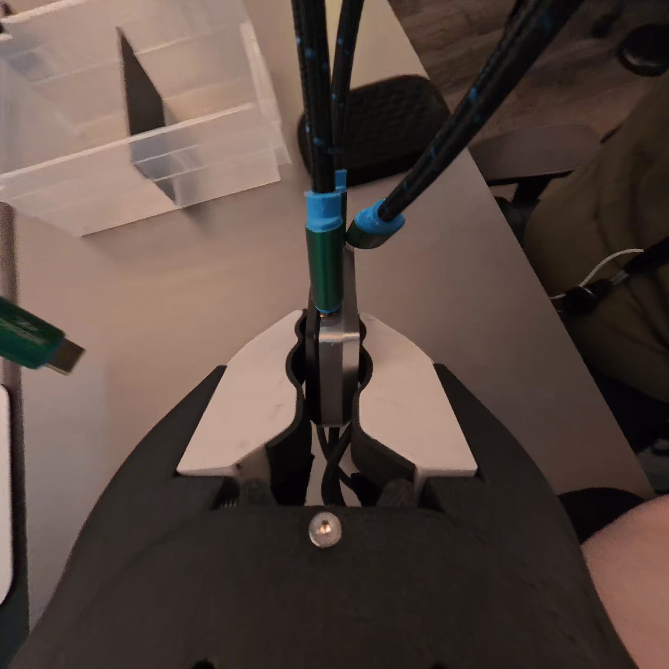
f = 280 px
How far does the spot at pixel column 260, row 27 sit from the spot at pixel column 23, row 446? I need it in mm.
Roughly 628 millimeters.
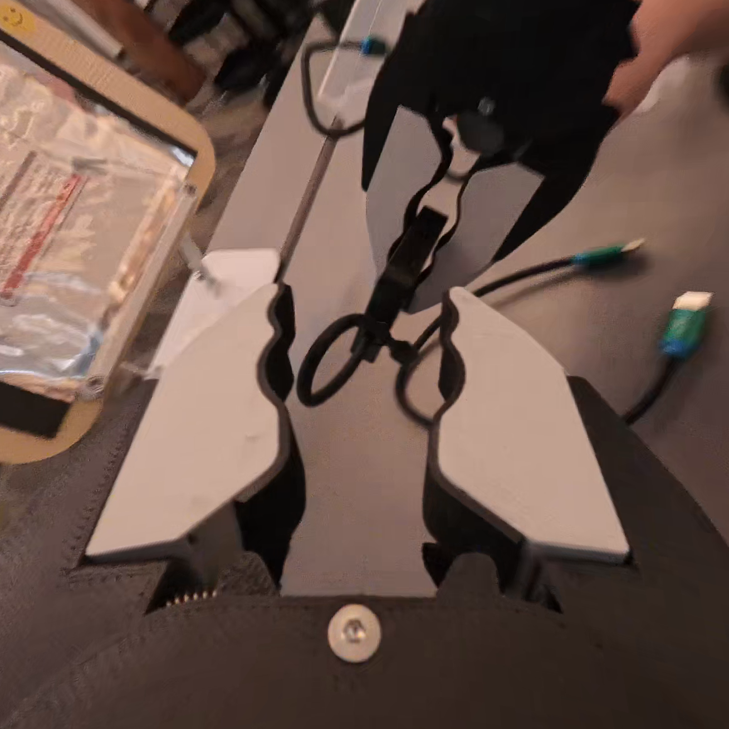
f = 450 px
How far does the spot at pixel column 504, row 331 sit from the spot at pixel column 317, row 437? I need it in mm.
Roughly 319 millimeters.
